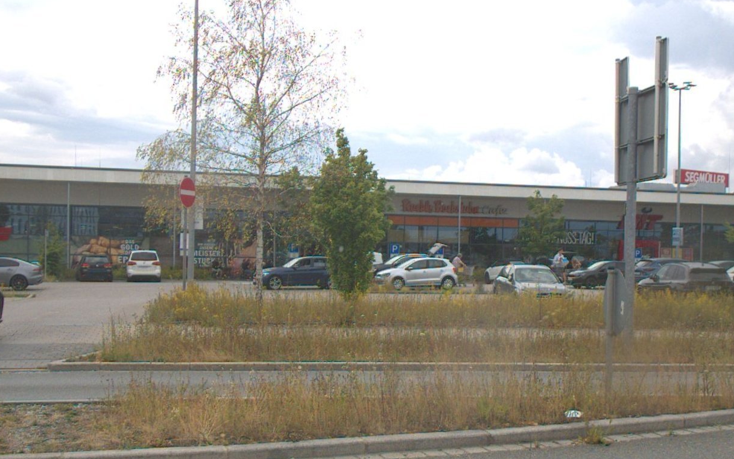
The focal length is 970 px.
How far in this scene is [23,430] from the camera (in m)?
7.65

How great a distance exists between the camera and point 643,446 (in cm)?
762

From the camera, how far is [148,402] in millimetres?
8015

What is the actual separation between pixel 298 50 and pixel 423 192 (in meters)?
44.5

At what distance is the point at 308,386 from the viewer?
7.96 meters

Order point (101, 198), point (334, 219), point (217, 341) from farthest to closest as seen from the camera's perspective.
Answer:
point (101, 198), point (334, 219), point (217, 341)

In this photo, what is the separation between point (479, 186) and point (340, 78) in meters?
45.4

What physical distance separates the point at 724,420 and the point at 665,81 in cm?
741

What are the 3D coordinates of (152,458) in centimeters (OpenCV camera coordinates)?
(-146, 148, 661)

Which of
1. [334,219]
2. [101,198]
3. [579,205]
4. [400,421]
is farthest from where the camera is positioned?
[579,205]

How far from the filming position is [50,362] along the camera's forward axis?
43.5 ft

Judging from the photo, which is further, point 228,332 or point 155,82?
point 155,82

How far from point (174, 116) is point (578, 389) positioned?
14.4 meters

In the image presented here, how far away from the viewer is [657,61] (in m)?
15.0

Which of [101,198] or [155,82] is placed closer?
[155,82]

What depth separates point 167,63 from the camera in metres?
21.8

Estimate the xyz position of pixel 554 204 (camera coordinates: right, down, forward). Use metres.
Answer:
(12.79, -1.59, 66.40)

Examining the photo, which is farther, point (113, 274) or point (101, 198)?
point (101, 198)

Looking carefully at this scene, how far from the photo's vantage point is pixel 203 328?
15.3 meters

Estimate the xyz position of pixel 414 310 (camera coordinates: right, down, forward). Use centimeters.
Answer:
(97, 157, 1983)

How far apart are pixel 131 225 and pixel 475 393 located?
194ft

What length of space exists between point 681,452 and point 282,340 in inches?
314

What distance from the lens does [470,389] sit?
27.4 feet
